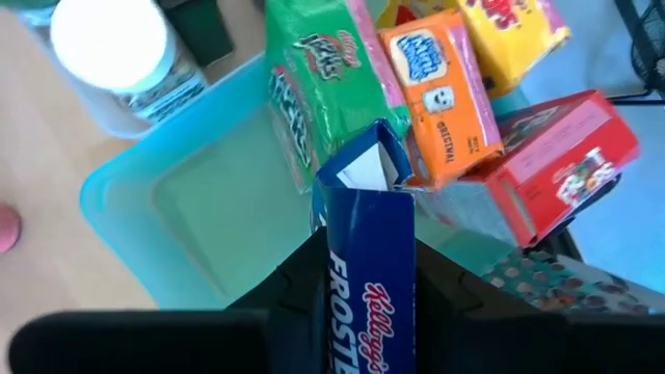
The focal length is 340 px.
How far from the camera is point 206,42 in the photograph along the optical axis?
0.21 metres

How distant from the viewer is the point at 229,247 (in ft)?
0.83

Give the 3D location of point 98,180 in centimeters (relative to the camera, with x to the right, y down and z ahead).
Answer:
(-13.2, -0.2, 19.0)

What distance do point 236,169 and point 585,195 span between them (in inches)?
8.40

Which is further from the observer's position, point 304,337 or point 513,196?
point 513,196

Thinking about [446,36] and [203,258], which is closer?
[446,36]

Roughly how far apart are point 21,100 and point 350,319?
0.940ft

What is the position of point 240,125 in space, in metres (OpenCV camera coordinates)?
(-0.068, -0.045, 0.254)

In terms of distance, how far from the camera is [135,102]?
6.32 inches

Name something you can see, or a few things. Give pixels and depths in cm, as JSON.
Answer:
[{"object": "red box", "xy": [562, 156], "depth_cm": 15.0}, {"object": "blue cereal box", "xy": [370, 275], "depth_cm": 7.1}, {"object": "yellow box", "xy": [515, 25], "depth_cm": 14.7}, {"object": "orange box", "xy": [436, 88], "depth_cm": 14.3}, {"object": "green box", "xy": [316, 77], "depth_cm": 13.2}]

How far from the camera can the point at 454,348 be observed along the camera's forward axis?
0.06 metres

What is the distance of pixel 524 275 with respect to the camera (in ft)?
0.70

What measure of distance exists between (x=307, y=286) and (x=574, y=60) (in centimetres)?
154.6

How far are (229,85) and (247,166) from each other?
75 mm

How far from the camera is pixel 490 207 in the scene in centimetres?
15.5

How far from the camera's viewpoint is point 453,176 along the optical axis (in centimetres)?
14.5

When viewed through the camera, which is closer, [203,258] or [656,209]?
[203,258]

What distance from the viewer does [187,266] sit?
247mm
